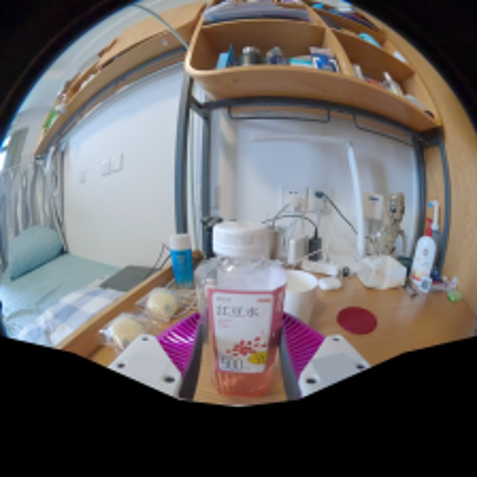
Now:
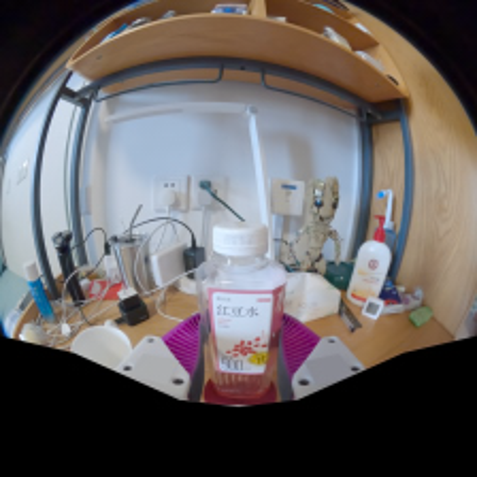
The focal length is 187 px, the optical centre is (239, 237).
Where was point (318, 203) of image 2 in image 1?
[392, 210]
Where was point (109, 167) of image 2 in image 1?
[240, 173]
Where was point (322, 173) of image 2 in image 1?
[393, 188]
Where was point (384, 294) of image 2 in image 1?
[432, 276]
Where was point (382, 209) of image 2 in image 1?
[431, 214]
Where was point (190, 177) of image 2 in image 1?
[308, 188]
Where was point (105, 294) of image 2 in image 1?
hidden
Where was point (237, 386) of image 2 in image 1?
moved
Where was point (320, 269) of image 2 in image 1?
[394, 256]
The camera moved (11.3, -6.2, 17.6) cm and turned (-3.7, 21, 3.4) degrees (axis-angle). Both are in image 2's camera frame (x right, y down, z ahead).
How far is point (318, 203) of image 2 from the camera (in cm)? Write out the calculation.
Same point in image 1: (392, 210)
Lens distortion: too large to triangulate
Depth: about 32.4 cm
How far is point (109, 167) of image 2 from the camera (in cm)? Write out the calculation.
Same point in image 1: (240, 173)
Lens distortion: too large to triangulate
Depth: about 36.3 cm
